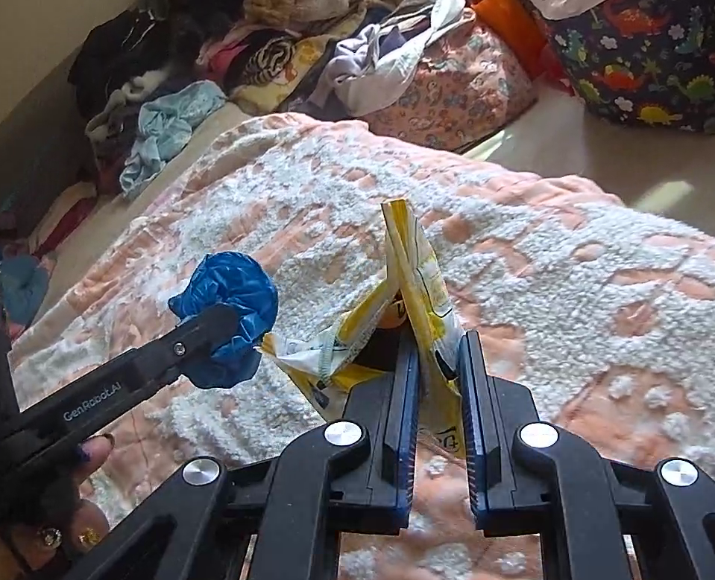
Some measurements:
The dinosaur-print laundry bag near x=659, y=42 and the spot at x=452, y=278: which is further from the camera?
The dinosaur-print laundry bag near x=659, y=42, by depth.
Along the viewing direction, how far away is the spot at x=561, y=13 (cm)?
Somewhere near 74.5 centimetres.
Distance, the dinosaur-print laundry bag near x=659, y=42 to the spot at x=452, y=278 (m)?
0.838 metres
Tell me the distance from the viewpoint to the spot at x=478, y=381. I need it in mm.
That's 93 millimetres.
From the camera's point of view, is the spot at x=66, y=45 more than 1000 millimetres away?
yes
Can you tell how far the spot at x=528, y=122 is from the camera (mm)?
Depth: 1222 millimetres.
